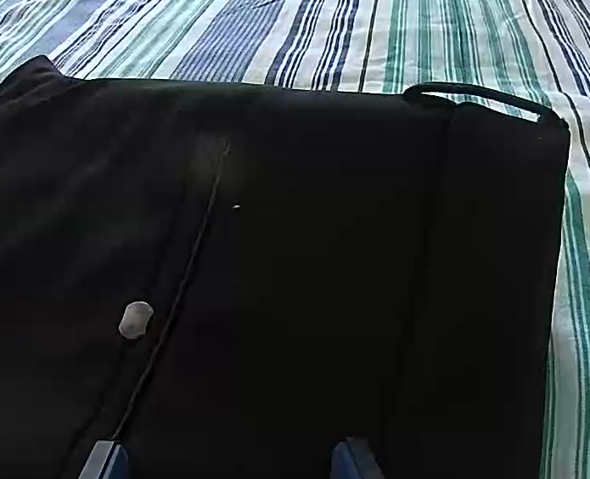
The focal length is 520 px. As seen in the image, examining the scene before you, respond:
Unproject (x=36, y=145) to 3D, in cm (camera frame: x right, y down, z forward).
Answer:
(-11.4, -4.6, 21.1)

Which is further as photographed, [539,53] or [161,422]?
[539,53]

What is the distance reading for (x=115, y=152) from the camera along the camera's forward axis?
0.628ft

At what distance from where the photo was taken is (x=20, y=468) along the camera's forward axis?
0.126 m

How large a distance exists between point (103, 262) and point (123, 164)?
0.042 m

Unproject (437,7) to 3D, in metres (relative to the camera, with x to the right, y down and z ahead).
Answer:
(0.114, -0.183, 0.370)

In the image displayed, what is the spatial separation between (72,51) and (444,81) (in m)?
0.312

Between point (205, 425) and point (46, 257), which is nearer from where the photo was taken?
point (205, 425)

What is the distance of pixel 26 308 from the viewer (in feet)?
0.528

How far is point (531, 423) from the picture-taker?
11.8 centimetres

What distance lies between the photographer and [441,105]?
6.51 inches

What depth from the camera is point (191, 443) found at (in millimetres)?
124

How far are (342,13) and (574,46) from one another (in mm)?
176

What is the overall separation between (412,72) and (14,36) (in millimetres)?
444

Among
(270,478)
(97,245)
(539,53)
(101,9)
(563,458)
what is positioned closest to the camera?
(270,478)

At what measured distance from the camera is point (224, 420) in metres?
0.126

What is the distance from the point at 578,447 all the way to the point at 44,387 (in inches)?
6.83

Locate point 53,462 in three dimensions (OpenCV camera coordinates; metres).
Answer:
(-0.068, 0.062, 0.126)

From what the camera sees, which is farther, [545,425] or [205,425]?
[545,425]

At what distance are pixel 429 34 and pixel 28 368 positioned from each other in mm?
321

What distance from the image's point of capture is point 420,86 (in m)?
0.272

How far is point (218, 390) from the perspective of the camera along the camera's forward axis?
0.429 feet

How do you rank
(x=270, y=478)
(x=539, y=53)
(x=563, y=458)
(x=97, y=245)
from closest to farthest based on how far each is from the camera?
1. (x=270, y=478)
2. (x=563, y=458)
3. (x=97, y=245)
4. (x=539, y=53)
